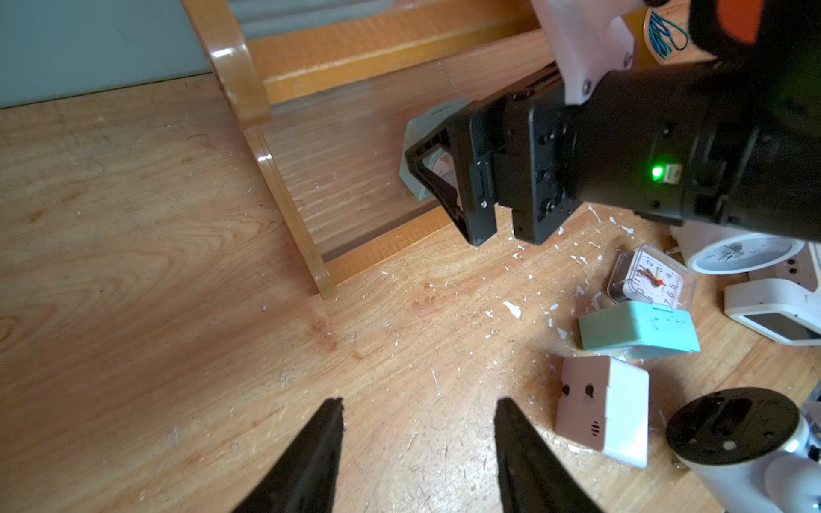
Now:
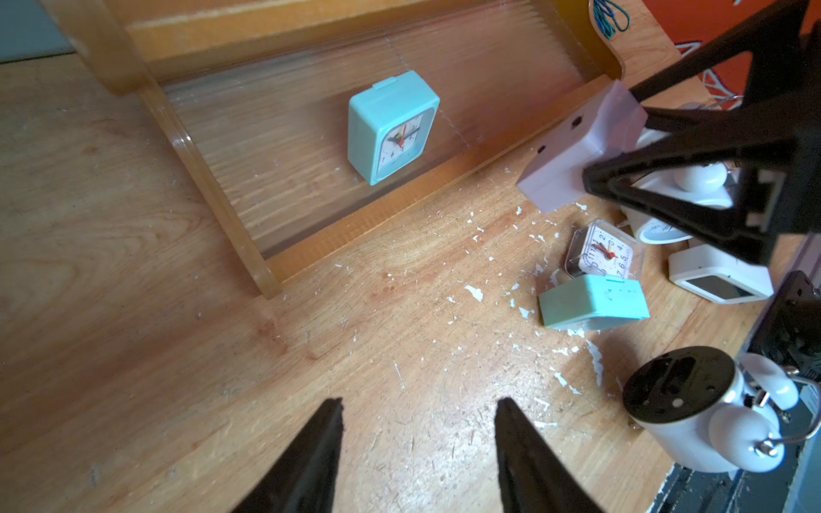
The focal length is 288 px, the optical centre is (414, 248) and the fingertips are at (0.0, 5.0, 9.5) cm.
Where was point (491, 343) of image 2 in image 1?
[527, 361]
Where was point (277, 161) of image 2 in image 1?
[336, 175]
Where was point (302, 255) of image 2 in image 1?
[356, 261]
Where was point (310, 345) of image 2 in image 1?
[356, 344]
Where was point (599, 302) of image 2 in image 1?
[644, 330]
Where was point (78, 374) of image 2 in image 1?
[167, 350]
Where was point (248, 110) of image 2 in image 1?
[314, 127]
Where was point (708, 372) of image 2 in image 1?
[767, 416]
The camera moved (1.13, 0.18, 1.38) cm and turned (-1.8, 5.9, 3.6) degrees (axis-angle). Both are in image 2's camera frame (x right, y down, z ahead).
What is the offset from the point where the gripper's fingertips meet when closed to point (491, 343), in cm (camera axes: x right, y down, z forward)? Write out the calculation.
In image 1: (527, 361)
Lens distortion: small
Corrected for the turn = (527, 361) rotated by (1.8, -5.9, -3.6) degrees = (499, 341)
Parallax in x = 499 − 491 = 8 px, too small to triangulate
Depth ≈ 24.9 cm
Right of the camera ≈ 6.6 cm
Down from the camera ≈ 7.7 cm
From the fingertips = (right, down, depth) − fingertips = (6.6, 7.7, 24.9) − (0.0, 5.0, 9.5) = (6.6, 2.7, 15.4) cm
Between the fingers? no
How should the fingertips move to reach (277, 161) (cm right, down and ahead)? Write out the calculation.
In image 1: (336, 175)
Lens distortion: small, but non-square pixels can throw off triangulation
Depth ≈ 23.6 cm
Right of the camera ≈ -11.3 cm
Down from the camera ≈ -6.7 cm
From the fingertips = (right, down, depth) − fingertips = (-11.3, -6.7, 23.6) − (0.0, 5.0, 9.5) = (-11.3, -11.7, 14.1) cm
Between the fingers? no
